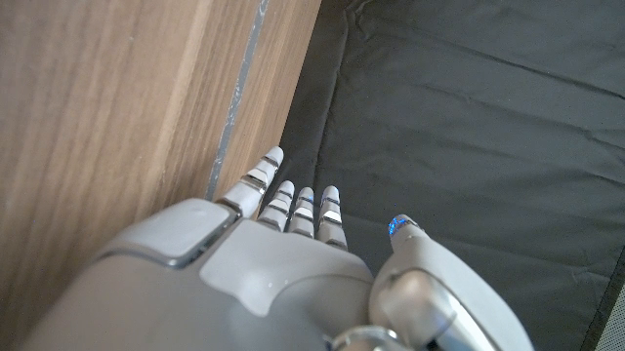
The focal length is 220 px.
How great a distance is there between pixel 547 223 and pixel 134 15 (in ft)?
2.434

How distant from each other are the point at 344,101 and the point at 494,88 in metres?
0.326

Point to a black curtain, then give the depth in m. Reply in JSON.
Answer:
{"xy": [469, 108], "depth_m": 0.472}

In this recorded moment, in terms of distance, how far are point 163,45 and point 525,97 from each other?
651 millimetres

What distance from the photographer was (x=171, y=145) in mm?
146

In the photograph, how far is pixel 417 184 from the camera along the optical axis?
0.487 meters

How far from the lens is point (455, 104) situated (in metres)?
0.471

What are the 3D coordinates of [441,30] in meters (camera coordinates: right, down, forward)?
(0.265, -0.298, 0.459)

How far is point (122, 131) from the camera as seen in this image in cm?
10.9

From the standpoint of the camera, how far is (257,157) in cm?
35.0

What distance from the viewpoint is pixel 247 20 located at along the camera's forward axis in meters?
0.196

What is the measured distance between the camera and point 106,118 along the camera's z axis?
99 millimetres

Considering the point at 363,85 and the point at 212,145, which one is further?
the point at 363,85

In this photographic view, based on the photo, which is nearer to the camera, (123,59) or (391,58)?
(123,59)

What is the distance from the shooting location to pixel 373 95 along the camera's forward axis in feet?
1.541

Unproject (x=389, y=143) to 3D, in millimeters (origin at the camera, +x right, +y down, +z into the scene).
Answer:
(161, -80, 479)

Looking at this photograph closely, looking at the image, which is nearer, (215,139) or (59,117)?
(59,117)

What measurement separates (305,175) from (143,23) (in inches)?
15.32
